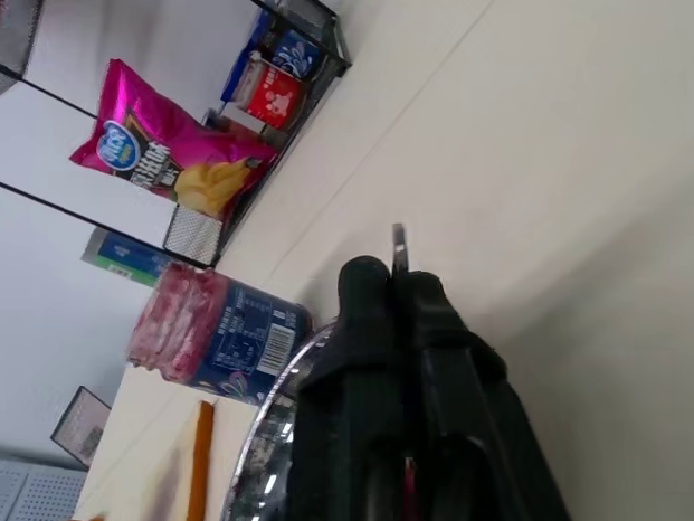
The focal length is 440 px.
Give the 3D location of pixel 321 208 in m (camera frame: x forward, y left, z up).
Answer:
(0.308, 0.018, 0.036)

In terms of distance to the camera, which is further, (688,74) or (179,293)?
(179,293)

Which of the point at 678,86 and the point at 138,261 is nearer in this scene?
the point at 678,86

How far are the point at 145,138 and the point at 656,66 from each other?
0.439 m

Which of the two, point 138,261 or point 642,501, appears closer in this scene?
point 642,501

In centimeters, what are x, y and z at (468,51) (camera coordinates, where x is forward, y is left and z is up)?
(21.8, -6.1, 10.4)

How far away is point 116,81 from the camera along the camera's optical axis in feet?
1.388

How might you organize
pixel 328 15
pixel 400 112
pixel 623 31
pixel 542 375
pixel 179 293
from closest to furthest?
pixel 542 375 → pixel 623 31 → pixel 179 293 → pixel 400 112 → pixel 328 15

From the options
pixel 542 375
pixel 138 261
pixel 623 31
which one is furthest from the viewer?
pixel 138 261

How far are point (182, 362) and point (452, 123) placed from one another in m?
0.167

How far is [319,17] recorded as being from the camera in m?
0.483

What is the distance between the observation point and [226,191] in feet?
1.690

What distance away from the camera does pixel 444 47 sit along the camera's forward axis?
0.245m

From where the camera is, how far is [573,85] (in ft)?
0.486

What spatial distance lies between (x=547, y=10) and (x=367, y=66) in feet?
0.639

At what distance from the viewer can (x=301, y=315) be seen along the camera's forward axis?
0.758ft

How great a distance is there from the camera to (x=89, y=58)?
1.936 ft

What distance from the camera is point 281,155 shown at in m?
0.465

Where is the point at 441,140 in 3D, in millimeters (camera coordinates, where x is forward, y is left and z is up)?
(207, -45, 57)

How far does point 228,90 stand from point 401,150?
29.0 cm

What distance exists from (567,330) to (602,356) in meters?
0.012

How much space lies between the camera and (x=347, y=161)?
0.996ft

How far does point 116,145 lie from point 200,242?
0.156 metres
